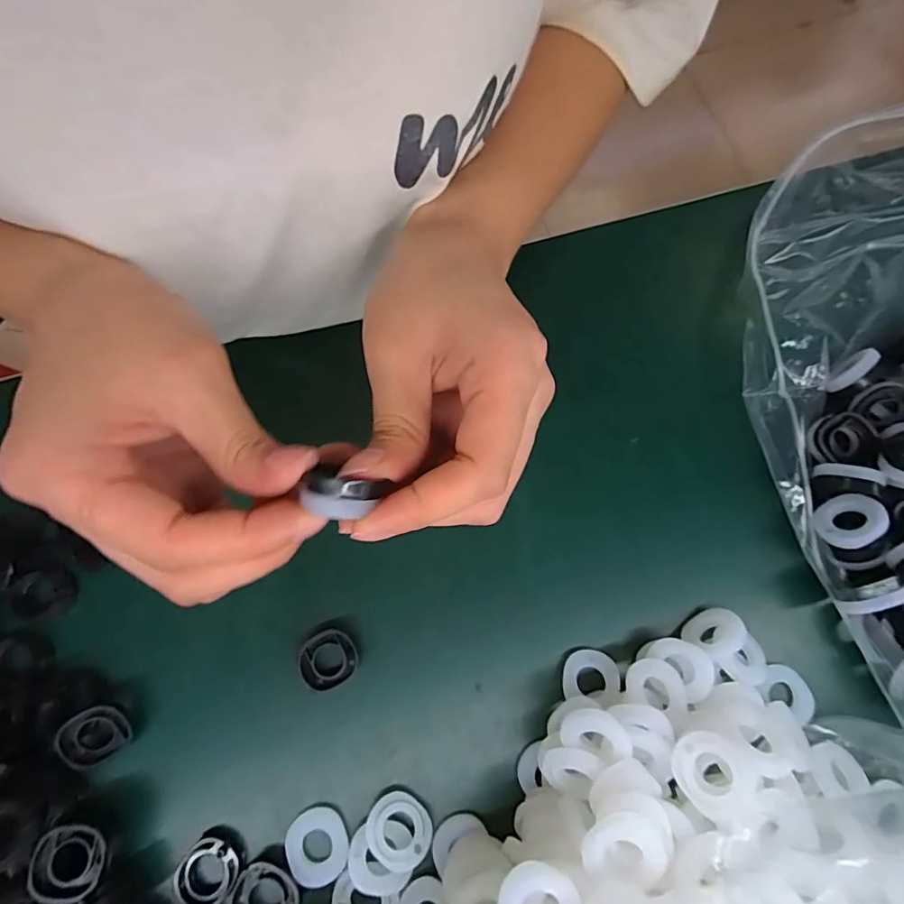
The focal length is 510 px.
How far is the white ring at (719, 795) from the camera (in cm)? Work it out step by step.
Opposite edges: (681, 737), (747, 813)
Real span ≈ 3.7 cm
Apparent span = √((747 - 681)² + (813 - 737)²) = 101 px
Depth = focal length · real span / apparent span = 510 · 3.7 / 101 = 18.7 cm
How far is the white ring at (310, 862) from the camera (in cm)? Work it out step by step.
Opposite edges: (316, 805), (316, 889)
Real span ≈ 3.5 cm
Apparent span = 889 - 805 = 84 px
Depth = focal length · real span / apparent span = 510 · 3.5 / 84 = 21.2 cm
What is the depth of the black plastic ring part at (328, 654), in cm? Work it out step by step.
Opposite edges: (328, 625), (328, 690)
Real span ≈ 3.0 cm
Apparent span = 690 - 625 = 65 px
Depth = focal length · real span / apparent span = 510 · 3.0 / 65 = 23.5 cm
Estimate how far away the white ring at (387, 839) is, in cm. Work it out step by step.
Opposite edges: (399, 790), (399, 874)
Real span ≈ 3.5 cm
Apparent span = 874 - 790 = 84 px
Depth = focal length · real span / apparent span = 510 · 3.5 / 84 = 21.2 cm
